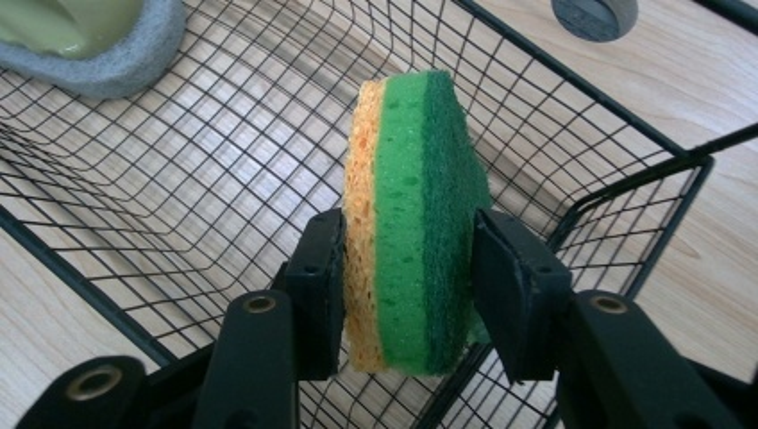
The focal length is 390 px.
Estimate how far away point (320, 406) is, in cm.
17.1
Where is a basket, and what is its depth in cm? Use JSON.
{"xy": [167, 185], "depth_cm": 19.2}
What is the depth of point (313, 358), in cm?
7.3
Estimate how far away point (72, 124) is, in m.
0.197
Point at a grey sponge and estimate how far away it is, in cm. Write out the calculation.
Pixel: (117, 74)
Endpoints: (35, 78), (181, 34)
Apparent span = sqrt((181 - 35)^2 + (78 - 34)^2) = 152 px
Actual span: about 7.2 cm
Distance from the camera = focal length * actual span / apparent span = 390 * 7.2 / 152 = 18.5 cm
